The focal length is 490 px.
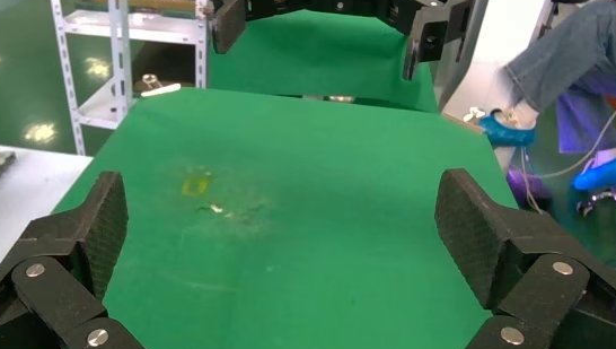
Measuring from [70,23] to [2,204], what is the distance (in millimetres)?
912

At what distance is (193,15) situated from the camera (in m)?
1.576

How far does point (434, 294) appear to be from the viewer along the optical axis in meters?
0.556

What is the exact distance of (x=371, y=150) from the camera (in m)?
0.786

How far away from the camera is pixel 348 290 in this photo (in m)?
0.541

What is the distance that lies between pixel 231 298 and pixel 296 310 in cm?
6.7

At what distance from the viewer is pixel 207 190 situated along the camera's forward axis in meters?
0.650

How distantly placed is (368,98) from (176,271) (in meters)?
1.149

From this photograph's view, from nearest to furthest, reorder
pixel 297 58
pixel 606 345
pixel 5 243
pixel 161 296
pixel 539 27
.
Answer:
pixel 606 345 < pixel 161 296 < pixel 5 243 < pixel 297 58 < pixel 539 27

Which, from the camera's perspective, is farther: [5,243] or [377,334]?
[5,243]

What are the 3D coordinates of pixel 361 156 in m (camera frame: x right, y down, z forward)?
(0.079, -0.028, 0.765)

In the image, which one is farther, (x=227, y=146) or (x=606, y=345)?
(x=227, y=146)

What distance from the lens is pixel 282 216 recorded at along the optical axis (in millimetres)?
627

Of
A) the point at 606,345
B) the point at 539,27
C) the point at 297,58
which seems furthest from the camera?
the point at 539,27

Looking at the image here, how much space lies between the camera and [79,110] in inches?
63.77

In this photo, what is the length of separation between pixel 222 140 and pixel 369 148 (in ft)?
0.756

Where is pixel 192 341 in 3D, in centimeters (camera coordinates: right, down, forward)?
(-11.0, 15.8, 46.0)

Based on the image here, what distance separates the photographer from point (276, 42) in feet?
4.593

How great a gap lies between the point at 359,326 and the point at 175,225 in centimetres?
24.3

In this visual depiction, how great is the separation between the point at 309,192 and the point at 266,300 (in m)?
0.199

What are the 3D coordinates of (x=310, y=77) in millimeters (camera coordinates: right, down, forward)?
(5, -294, 1489)

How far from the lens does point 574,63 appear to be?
1.823 m

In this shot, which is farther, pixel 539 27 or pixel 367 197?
pixel 539 27
